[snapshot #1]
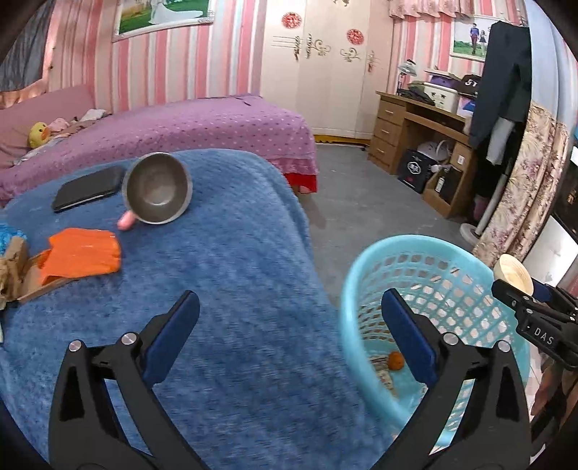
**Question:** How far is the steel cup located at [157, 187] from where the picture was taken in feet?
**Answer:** Looks like 0.8 feet.

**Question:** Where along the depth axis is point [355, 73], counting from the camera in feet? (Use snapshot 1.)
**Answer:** 6.6 feet, roughly.

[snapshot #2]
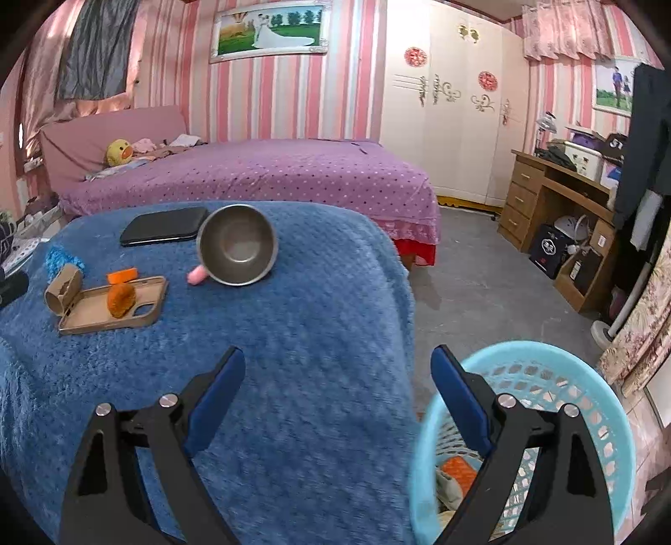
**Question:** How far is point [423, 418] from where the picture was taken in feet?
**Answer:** 0.5 feet.

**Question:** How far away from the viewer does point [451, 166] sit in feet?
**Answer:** 7.0 feet from the camera.

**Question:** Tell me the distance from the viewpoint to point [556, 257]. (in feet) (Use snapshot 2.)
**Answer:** 4.2 feet, roughly.

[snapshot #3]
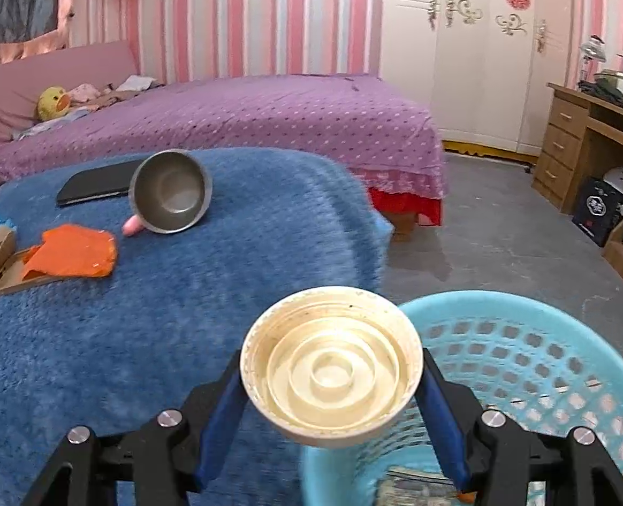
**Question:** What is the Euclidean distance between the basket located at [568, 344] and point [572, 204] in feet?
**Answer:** Looks like 6.2 feet.

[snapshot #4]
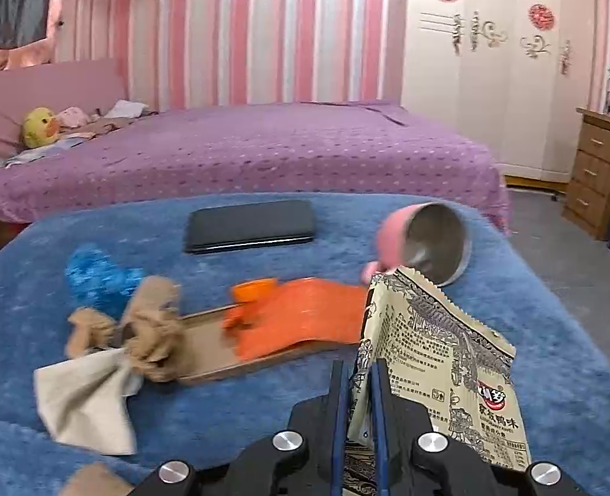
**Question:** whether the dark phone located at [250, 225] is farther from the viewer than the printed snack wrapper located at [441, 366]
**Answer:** yes

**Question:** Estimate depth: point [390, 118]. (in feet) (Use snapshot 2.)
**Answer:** It's about 6.3 feet away.

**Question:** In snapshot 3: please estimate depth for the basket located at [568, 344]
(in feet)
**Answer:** It's about 0.7 feet away.

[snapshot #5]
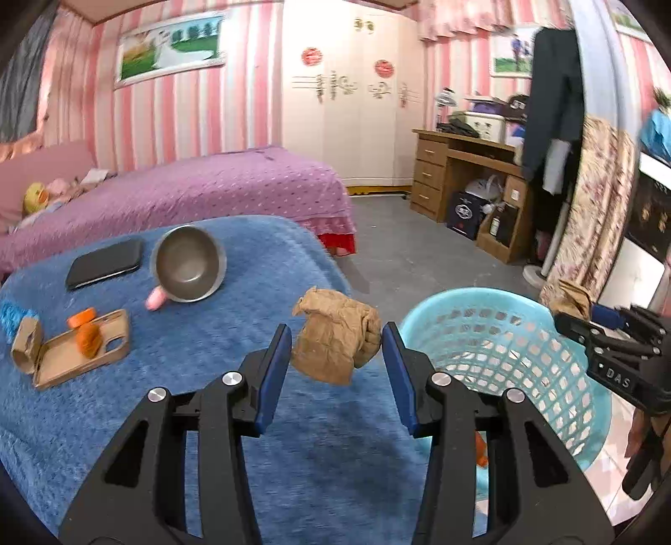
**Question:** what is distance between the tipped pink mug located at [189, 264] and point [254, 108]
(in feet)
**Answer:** They're about 9.1 feet apart.

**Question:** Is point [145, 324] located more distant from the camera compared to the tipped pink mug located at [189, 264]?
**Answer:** no

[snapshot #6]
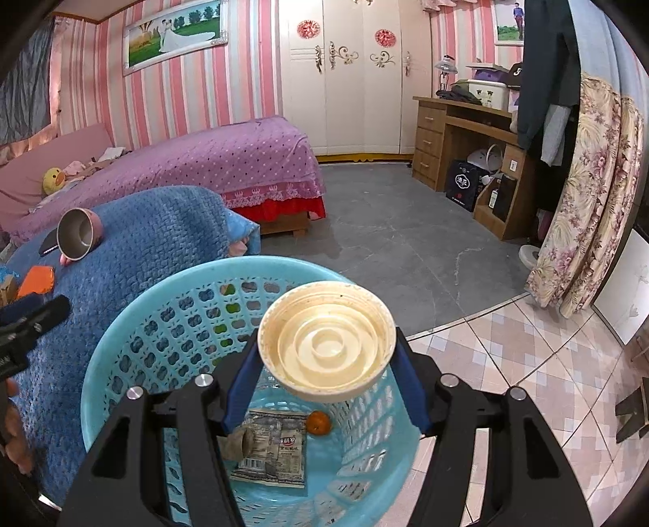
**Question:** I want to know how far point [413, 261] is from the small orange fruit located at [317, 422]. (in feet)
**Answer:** ~2.9 feet

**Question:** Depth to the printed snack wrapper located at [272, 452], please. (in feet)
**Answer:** It's 0.9 feet away.

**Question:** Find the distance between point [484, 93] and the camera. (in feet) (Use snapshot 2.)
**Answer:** Close to 5.6 feet.

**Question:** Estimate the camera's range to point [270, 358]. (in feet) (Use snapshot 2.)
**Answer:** Roughly 0.6 feet from the viewpoint.

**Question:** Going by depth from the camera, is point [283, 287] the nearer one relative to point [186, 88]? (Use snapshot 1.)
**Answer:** yes

